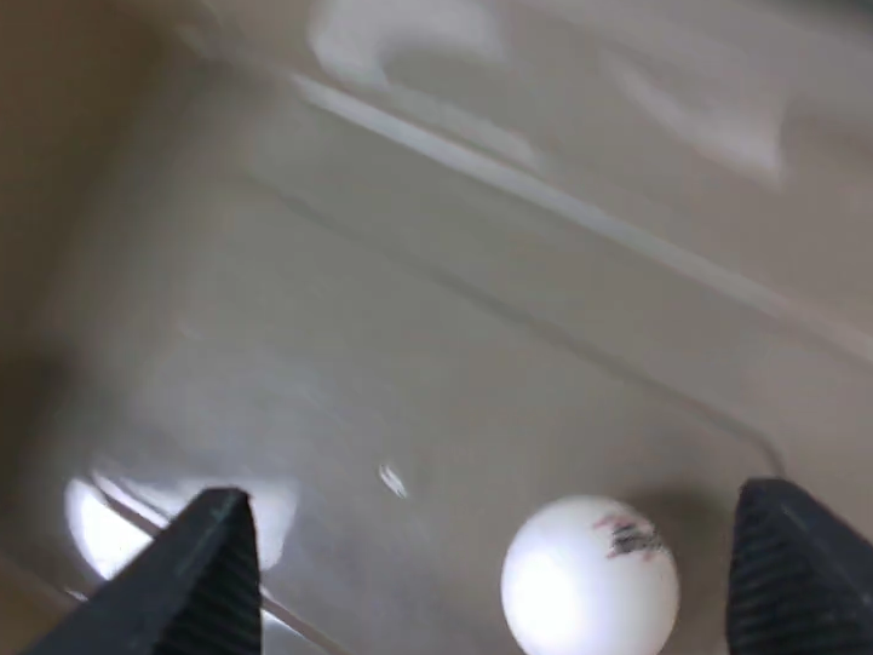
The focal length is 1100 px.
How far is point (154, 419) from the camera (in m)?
0.314
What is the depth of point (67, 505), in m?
0.317
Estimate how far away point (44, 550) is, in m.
0.317
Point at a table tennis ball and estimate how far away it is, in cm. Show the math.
Location: (589, 580)
Edge pixels: (501, 590), (678, 590)
Size in pixels = 678 − 501 = 177 px
Real size ≈ 3.9 cm
Depth = focal length × real size / size in pixels = 1100 × 3.9 / 177 = 24.2 cm
